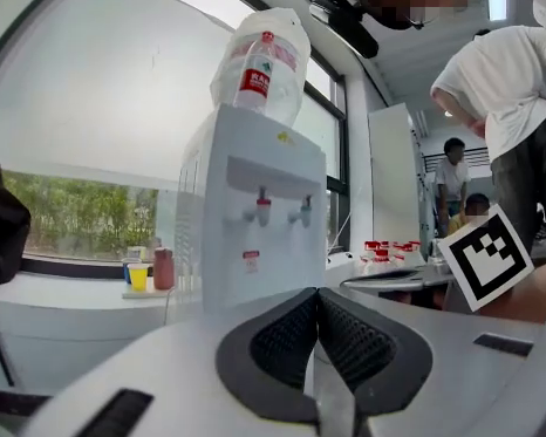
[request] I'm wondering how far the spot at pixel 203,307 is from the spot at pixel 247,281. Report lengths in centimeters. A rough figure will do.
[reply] 9 cm.
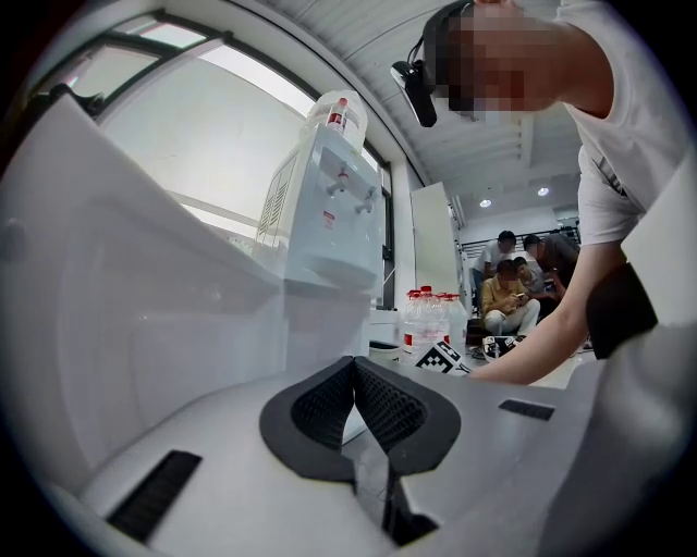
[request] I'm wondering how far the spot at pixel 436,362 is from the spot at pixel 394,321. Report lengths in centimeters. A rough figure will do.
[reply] 97 cm.
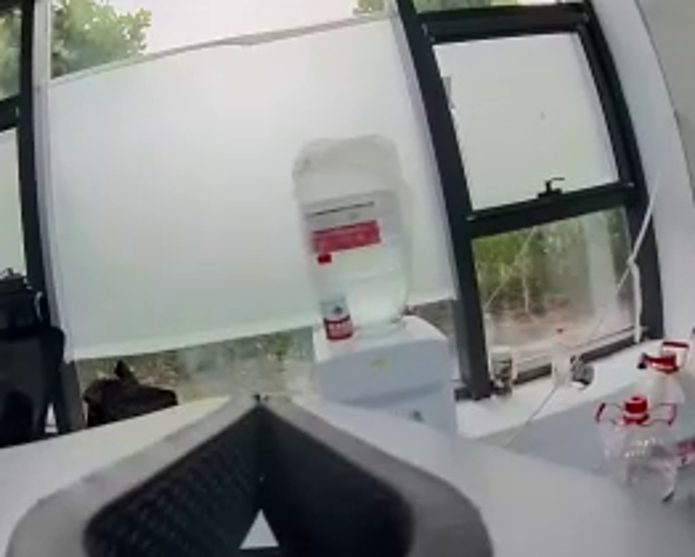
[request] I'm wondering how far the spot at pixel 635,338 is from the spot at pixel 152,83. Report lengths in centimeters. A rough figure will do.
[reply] 236 cm.
